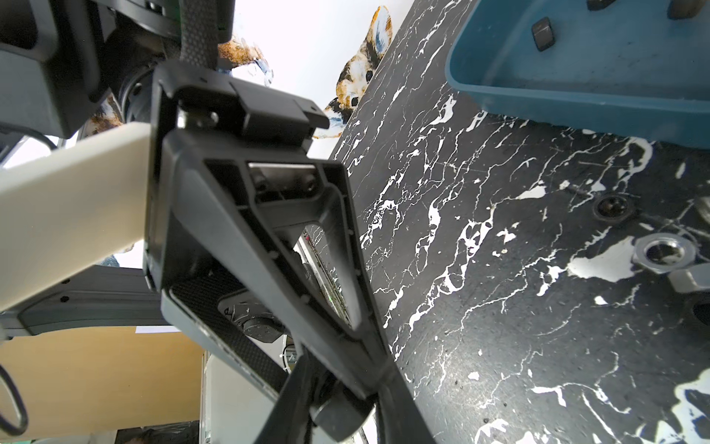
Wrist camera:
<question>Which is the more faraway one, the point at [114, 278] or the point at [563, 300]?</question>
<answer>the point at [114, 278]</answer>
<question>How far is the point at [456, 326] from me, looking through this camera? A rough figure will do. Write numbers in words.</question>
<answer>ten inches</answer>
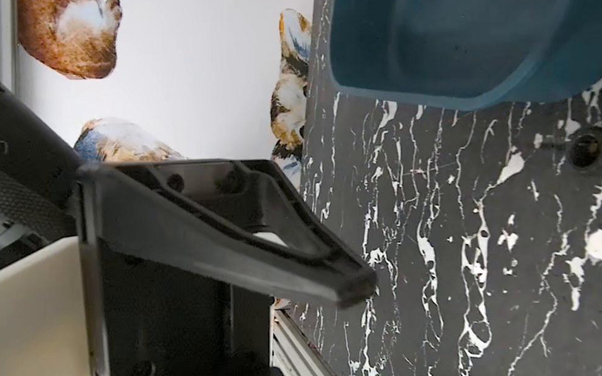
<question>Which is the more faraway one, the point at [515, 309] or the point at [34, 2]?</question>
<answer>the point at [34, 2]</answer>
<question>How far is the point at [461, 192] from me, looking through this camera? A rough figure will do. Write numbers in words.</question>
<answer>twelve inches</answer>
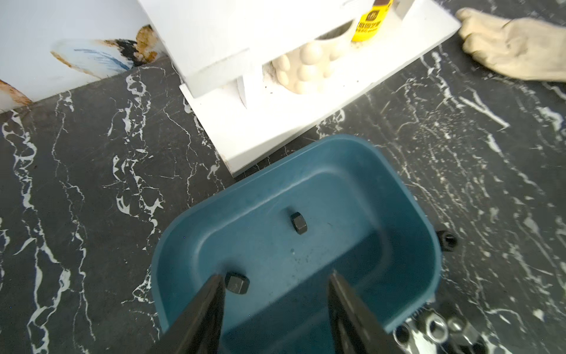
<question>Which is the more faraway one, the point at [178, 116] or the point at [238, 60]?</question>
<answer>the point at [178, 116]</answer>
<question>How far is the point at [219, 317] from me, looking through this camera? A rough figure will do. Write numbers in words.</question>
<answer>three inches</answer>
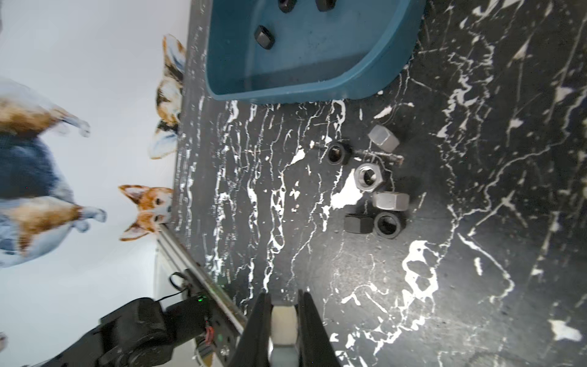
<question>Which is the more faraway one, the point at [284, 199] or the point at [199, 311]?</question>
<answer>the point at [199, 311]</answer>
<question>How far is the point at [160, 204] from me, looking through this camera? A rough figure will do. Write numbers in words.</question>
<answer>twenty-three inches</answer>
